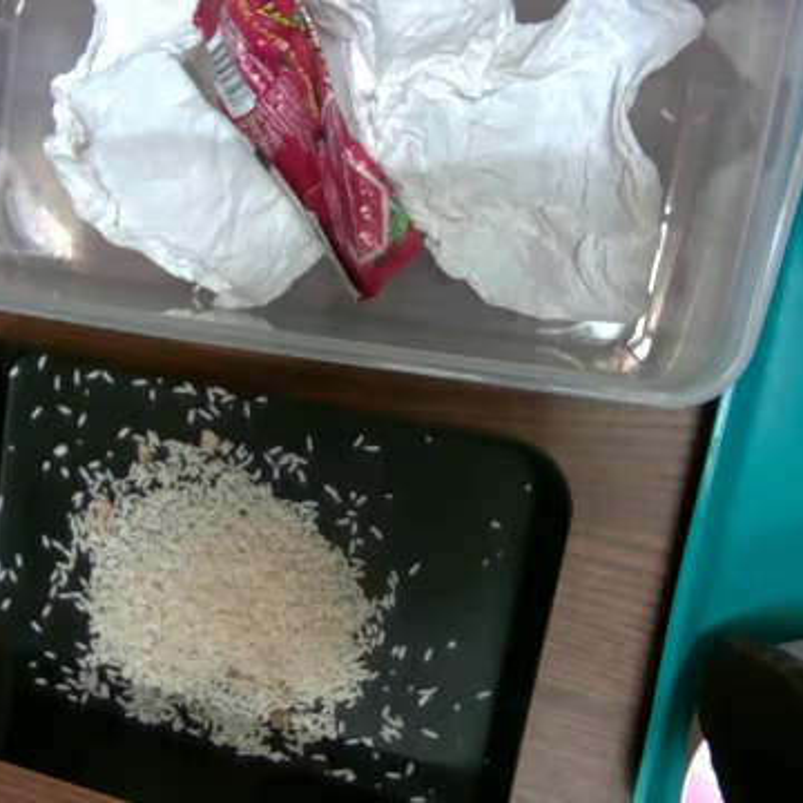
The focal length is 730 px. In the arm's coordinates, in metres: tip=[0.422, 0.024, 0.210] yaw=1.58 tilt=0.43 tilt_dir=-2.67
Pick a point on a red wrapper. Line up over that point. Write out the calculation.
Red wrapper: at (259, 36)
Going straight down, the gripper lands at: (457, 446)
Gap right in the image ≈ -0.073 m
Gap up in the image ≈ 0.156 m
Image right, in the arm's axes = (cos(yaw), sin(yaw)) = (cos(1.58), sin(1.58)) = (-0.009, 1.000)
Image up, in the arm's axes = (-sin(yaw), cos(yaw)) = (-1.000, -0.009)
Move = gap right × image right + gap up × image up = -0.073 × (-0.009, 1.000) + 0.156 × (-1.000, -0.009) = (-0.155, -0.074) m
Goal = tip + move = (0.422, 0.024) + (-0.155, -0.074) = (0.267, -0.050) m
Length of the move = √((-0.155)² + (-0.074)²) = 0.172 m
Lined up already (within 0.02 m)? 0.172 ≥ 0.02, so no
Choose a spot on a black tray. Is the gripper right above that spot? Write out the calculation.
Black tray: at (462, 480)
Going straight down, the gripper lands at: (457, 446)
Gap right in the image ≈ 0.002 m
Gap up in the image ≈ -0.014 m
Image right, in the arm's axes = (cos(yaw), sin(yaw)) = (cos(1.58), sin(1.58)) = (-0.009, 1.000)
Image up, in the arm's axes = (-sin(yaw), cos(yaw)) = (-1.000, -0.009)
Move = gap right × image right + gap up × image up = 0.002 × (-0.009, 1.000) + (-0.014) × (-1.000, -0.009) = (0.014, 0.002) m
Goal = tip + move = (0.422, 0.024) + (0.014, 0.002) = (0.436, 0.026) m
Length of the move = √(0.014² + 0.002²) = 0.014 m
Lined up (within 0.02 m)? 0.014 < 0.02, so yes
